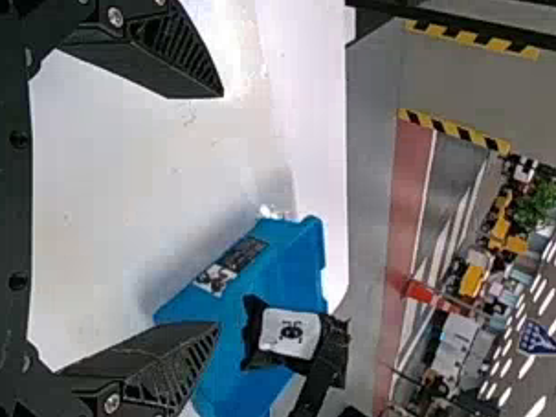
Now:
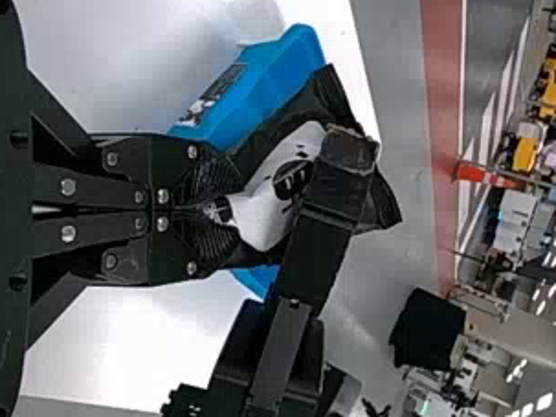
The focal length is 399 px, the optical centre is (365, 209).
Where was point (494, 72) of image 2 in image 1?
[452, 201]
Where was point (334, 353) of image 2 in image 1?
out of view
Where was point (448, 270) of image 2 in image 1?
[384, 389]
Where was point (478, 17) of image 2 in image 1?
[443, 155]
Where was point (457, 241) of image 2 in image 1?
[397, 358]
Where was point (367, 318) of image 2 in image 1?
out of view
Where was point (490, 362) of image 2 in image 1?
out of view
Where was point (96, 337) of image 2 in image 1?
out of view
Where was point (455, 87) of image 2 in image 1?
[416, 211]
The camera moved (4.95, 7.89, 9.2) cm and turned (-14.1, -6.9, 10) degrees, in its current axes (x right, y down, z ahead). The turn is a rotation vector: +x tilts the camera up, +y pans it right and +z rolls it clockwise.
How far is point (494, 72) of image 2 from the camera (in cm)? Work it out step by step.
Same point in image 1: (452, 201)
Lens distortion: small
With the camera's turn undone = (452, 201) rotated by (14.1, 6.9, -10) degrees = (497, 78)
Shift in y = 78 − 72 = 6 px, too small to triangulate
Depth ≈ 533.0 cm
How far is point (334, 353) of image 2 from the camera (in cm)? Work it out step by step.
Same point in image 1: out of view, so can't triangulate
Depth ≈ 330.5 cm
